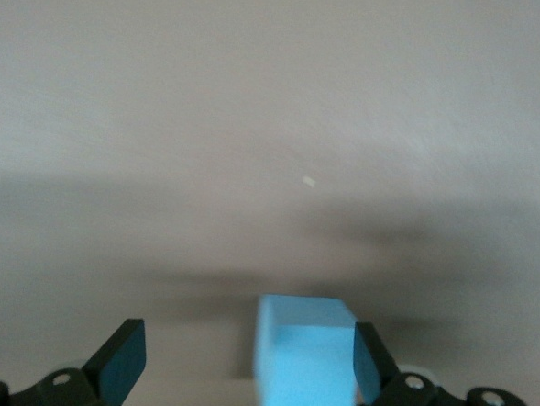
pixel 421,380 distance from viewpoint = 4.1 in
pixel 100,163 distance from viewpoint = 9.8 in
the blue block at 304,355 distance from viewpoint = 8.2 in
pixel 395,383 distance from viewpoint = 4.2 in
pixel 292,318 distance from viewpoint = 8.7 in
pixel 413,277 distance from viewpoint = 10.7 in
